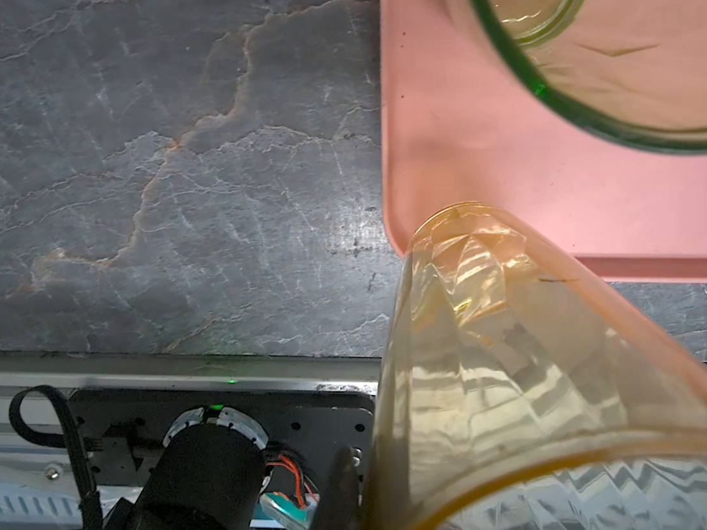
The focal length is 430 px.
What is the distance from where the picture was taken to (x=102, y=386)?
293 millimetres

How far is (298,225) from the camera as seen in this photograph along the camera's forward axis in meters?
0.234

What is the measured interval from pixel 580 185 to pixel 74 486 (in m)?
0.377

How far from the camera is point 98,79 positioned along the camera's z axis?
0.695 feet

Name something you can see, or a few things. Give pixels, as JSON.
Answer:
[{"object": "tall amber glass", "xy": [557, 396]}]

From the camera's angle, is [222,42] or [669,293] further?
[669,293]

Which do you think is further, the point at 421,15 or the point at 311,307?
the point at 311,307

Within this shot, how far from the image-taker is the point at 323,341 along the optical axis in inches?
10.39

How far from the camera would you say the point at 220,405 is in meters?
0.280

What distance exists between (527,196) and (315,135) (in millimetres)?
110

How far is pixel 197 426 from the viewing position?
0.285 meters

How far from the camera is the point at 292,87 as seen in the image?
0.204 meters

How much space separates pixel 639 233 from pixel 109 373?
1.051 feet

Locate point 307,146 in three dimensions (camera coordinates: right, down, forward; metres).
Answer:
(-0.023, -0.057, 0.215)

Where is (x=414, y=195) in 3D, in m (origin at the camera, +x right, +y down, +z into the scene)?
(0.032, -0.034, 0.217)

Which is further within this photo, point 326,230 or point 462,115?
point 326,230

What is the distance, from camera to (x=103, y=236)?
0.249m

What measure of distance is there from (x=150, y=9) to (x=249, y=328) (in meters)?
0.164
